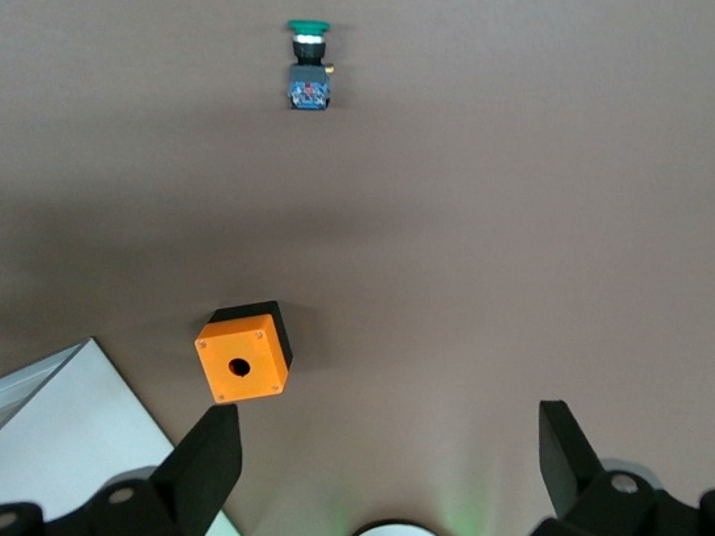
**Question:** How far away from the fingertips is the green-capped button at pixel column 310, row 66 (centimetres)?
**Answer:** The distance separating the green-capped button at pixel column 310, row 66 from the fingertips is 37.9 centimetres.

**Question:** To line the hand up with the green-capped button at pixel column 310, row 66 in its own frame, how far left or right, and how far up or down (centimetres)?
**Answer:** In the gripper's frame, pointing the fingers straight at the green-capped button at pixel column 310, row 66 calls for a shift of 9.0 centimetres left and 17.0 centimetres up.

